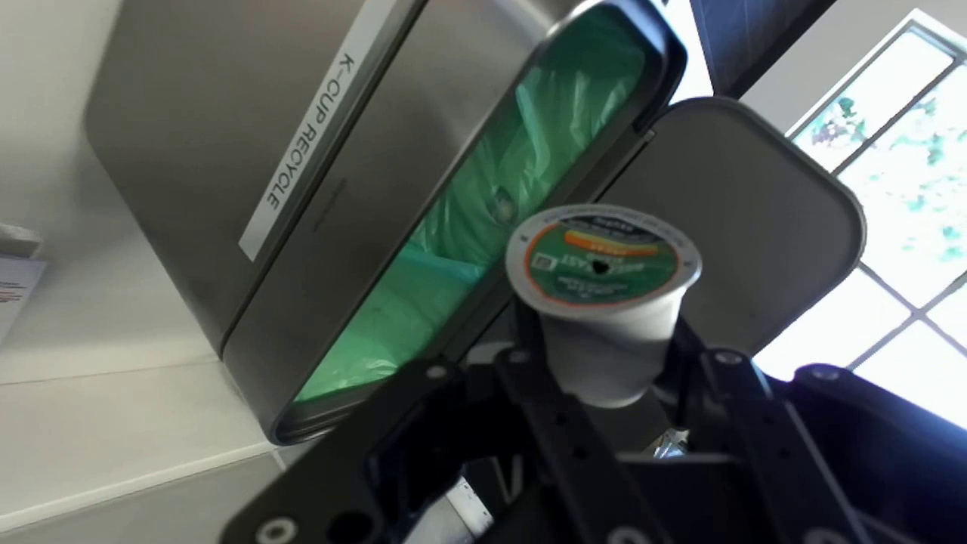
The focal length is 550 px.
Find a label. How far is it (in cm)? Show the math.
Position in the image: (602, 261)
Edges: (526, 260), (678, 260)
Apparent span = 678 - 526 = 152 px
Physical span ≈ 4.0 cm
Distance = focal length · physical span / apparent span = 550 · 4.0 / 152 = 14.5 cm
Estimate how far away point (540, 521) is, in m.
0.082
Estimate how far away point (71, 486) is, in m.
0.417
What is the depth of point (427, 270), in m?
0.313
